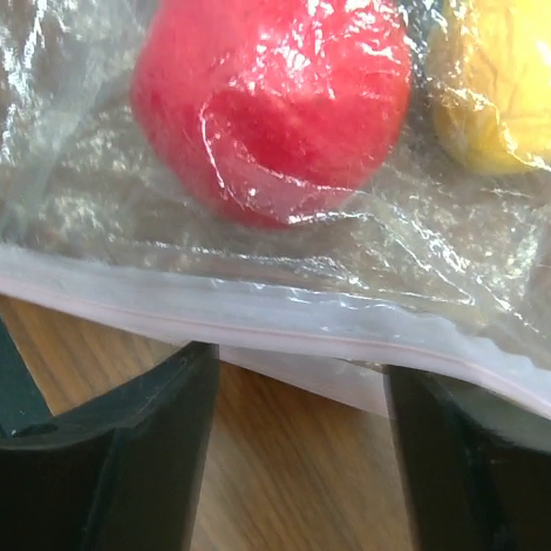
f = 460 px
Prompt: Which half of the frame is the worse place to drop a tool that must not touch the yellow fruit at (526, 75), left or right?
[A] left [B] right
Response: B

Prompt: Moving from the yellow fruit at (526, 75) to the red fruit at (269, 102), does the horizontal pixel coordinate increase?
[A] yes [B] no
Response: B

